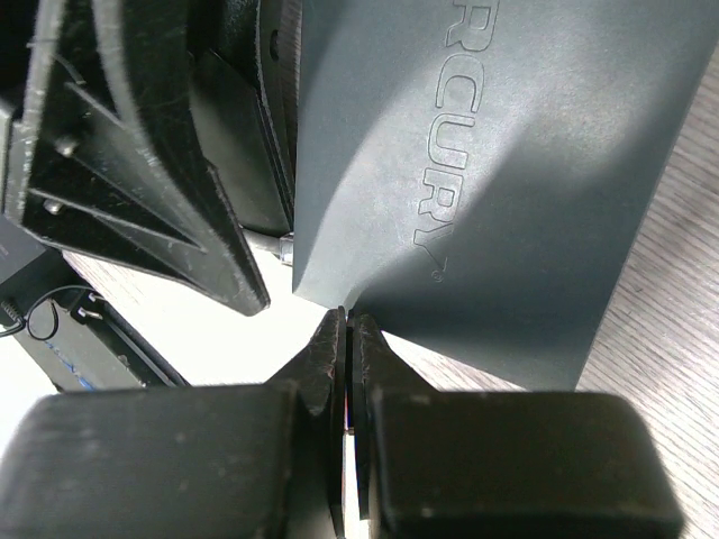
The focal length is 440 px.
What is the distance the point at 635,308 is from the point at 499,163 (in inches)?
2.43

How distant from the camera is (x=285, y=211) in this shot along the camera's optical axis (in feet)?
0.562

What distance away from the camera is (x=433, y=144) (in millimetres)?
120

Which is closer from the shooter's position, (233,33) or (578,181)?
(578,181)

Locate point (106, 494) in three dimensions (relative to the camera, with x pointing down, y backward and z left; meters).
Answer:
(0.015, -0.030, 0.017)

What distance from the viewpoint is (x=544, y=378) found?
0.416 ft

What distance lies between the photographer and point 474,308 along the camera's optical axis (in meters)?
0.130

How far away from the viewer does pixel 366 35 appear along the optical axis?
119 millimetres

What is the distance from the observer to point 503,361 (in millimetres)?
131

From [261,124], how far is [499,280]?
9.2cm

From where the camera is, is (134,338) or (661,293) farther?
(134,338)

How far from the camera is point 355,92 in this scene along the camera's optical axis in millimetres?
126

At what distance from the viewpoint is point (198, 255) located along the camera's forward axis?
143 millimetres

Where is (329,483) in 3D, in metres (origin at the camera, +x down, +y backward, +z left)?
(0.031, -0.063, 0.005)

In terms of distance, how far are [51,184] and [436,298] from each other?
113mm

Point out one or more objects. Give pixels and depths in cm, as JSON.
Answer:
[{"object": "wood-grain table", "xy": [674, 359], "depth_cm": 12.8}]

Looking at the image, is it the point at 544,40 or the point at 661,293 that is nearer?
the point at 544,40

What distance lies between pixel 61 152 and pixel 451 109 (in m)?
0.102
